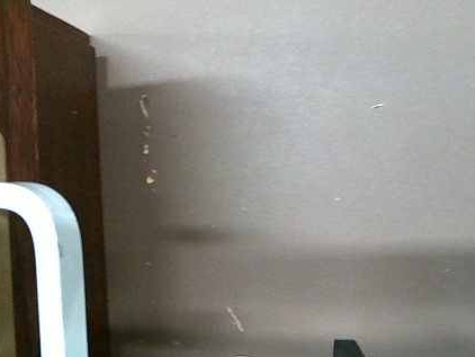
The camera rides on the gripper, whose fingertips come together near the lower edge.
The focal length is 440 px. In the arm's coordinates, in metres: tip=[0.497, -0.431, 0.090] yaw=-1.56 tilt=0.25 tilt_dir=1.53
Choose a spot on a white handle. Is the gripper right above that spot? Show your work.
White handle: pixel (47, 214)
Going straight down, the gripper lands at: (257, 276)
Gap right in the picture ≈ -0.031 m
Gap up in the picture ≈ 0.057 m
Picture right, in the arm's axes = (cos(yaw), sin(yaw)) = (cos(-1.56), sin(-1.56)) = (0.011, -1.000)
Picture up, in the arm's axes = (-sin(yaw), cos(yaw)) = (1.000, 0.011)
Move = gap right * picture right + gap up * picture up = -0.031 * (0.011, -1.000) + 0.057 * (1.000, 0.011) = (0.057, 0.032) m
Goal = tip + move = (0.497, -0.431) + (0.057, 0.032) = (0.554, -0.399) m
Length of the move = sqrt(0.057^2 + 0.032^2) = 0.065 m
Lined up (within 0.02 m)? 0.065 >= 0.02, so no
